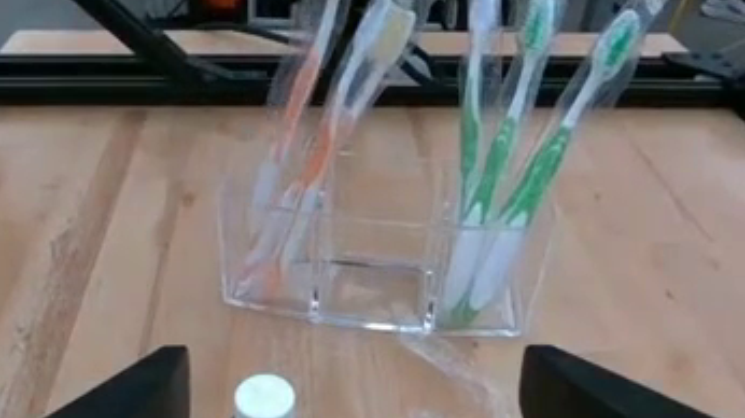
end effector tip to the wrapped toothbrush at <317, 46> distance (mm) = 271
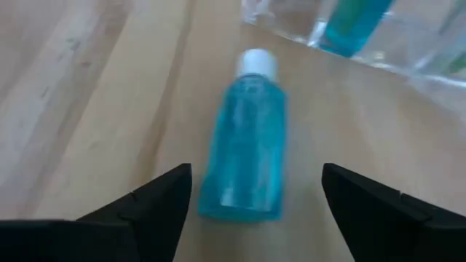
end effector tip to the blue white-capped tube at <244, 152> distance (mm) = 17
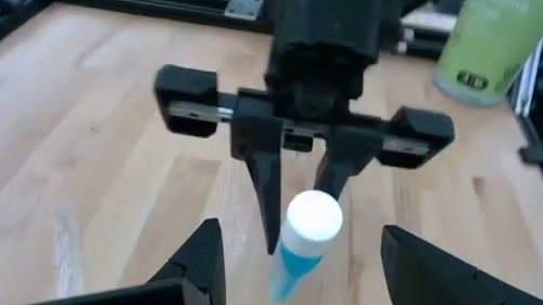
end effector tip to the white cap at <315, 216> distance (mm) = 41
